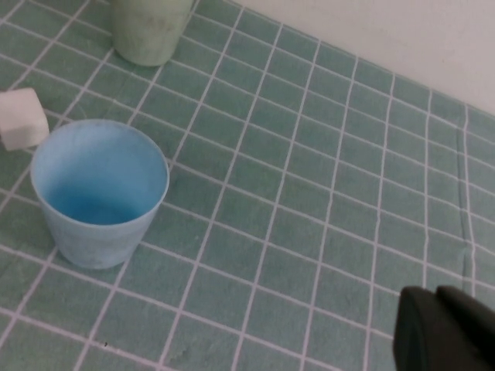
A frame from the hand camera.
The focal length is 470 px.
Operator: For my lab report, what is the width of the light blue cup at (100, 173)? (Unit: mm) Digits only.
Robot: 77
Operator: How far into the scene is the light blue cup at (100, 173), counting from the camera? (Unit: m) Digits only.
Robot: 0.331
